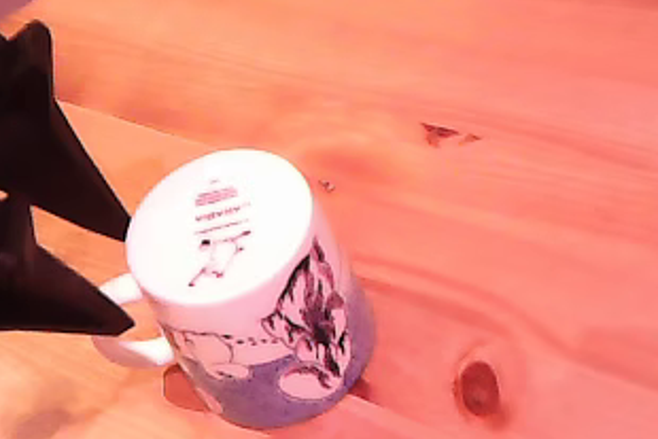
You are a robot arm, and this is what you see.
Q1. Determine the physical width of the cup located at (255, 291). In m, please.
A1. 0.108

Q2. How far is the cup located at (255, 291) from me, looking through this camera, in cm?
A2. 32.8

